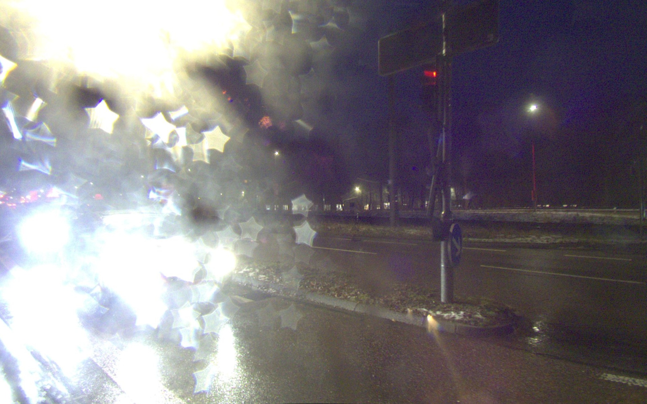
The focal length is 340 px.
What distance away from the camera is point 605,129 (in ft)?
145

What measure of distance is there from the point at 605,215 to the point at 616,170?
2918cm

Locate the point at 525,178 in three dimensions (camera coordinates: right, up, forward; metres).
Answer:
(30.54, 3.25, 49.50)

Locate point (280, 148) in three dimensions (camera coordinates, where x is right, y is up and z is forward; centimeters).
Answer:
(-757, 1008, 6674)

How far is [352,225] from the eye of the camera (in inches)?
745

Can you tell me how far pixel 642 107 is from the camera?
4206 centimetres

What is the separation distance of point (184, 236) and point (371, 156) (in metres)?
60.6

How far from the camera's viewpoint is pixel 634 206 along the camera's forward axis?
36349mm

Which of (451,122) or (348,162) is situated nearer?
(451,122)

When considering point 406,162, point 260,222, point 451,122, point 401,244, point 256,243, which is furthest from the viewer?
point 406,162

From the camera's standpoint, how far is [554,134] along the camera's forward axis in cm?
4583

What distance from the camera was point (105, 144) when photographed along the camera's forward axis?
5280 cm

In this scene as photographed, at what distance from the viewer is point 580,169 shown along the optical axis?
140 ft

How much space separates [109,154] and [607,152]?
221 feet

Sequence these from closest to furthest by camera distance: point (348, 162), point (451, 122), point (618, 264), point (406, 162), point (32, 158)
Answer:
point (451, 122) → point (618, 264) → point (32, 158) → point (406, 162) → point (348, 162)

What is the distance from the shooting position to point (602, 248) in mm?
11006

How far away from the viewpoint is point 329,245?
12923 millimetres

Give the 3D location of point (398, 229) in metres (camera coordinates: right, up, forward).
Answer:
(3.90, -1.37, 16.36)

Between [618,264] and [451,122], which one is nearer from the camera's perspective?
[451,122]

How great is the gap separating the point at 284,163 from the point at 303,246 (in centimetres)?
5857

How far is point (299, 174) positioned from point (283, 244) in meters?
65.9

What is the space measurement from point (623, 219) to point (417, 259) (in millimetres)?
19833

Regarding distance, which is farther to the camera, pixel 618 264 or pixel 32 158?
pixel 32 158
